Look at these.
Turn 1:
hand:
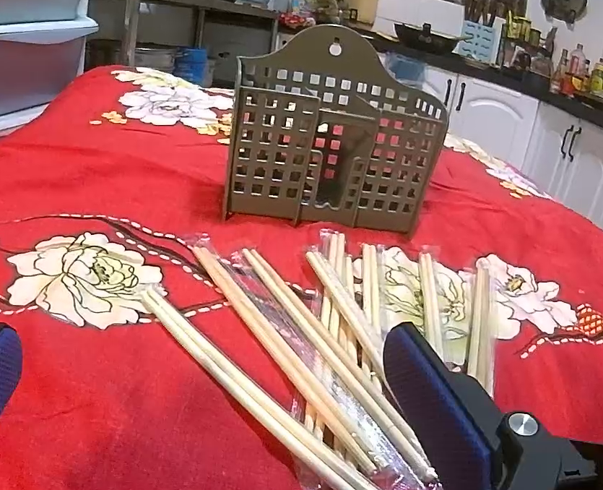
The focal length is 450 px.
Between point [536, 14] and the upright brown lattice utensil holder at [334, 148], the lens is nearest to the upright brown lattice utensil holder at [334, 148].
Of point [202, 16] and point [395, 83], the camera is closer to point [395, 83].
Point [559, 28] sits 197.4 cm from the camera.
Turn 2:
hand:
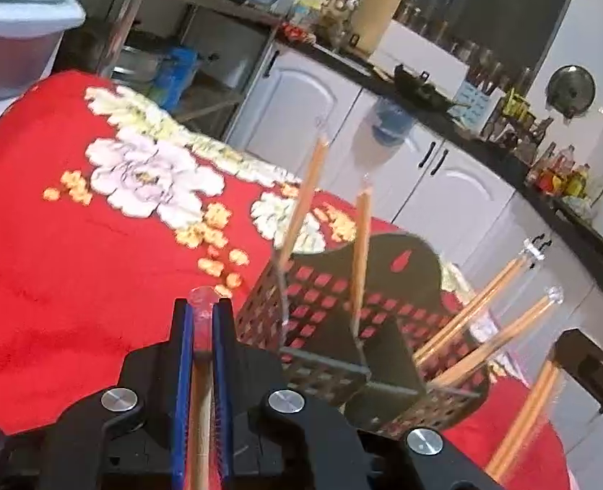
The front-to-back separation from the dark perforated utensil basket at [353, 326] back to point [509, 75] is 186.9 cm.
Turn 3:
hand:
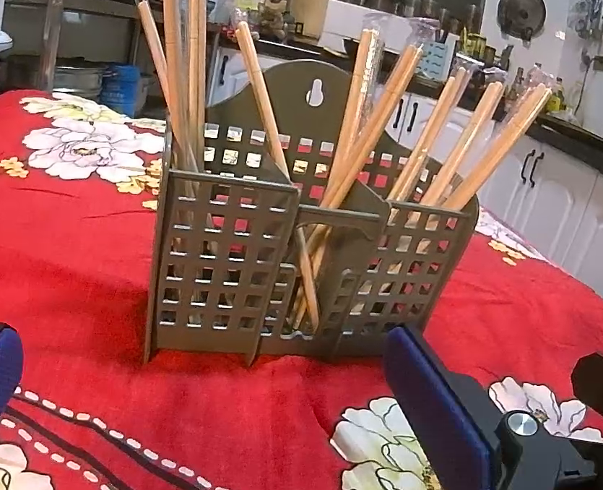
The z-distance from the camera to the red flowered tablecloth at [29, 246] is 26.7 cm.
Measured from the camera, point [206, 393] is 21.2 cm away.
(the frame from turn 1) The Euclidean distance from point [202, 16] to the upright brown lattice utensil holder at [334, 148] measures 179.8 cm.
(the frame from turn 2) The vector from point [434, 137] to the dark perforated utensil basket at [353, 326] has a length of 167.1 cm.
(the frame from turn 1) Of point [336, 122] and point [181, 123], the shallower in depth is point [336, 122].
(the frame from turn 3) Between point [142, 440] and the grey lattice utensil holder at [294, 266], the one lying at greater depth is the grey lattice utensil holder at [294, 266].
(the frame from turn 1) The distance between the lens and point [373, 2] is 216.4 cm.
